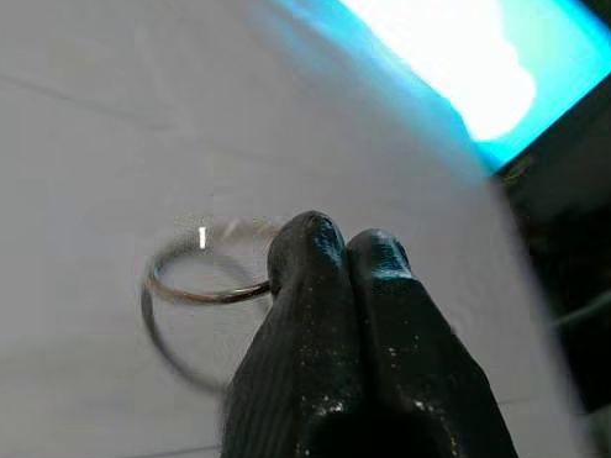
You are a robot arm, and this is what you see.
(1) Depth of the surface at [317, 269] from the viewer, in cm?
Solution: Approx. 7.5 cm
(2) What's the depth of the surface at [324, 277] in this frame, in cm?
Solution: Approx. 7.2 cm
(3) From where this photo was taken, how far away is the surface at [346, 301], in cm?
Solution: Approx. 6.9 cm
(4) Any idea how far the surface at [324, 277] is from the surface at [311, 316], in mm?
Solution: Approx. 10 mm
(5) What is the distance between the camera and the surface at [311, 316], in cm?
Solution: Approx. 6.4 cm
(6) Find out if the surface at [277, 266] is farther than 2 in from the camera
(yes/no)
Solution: Yes
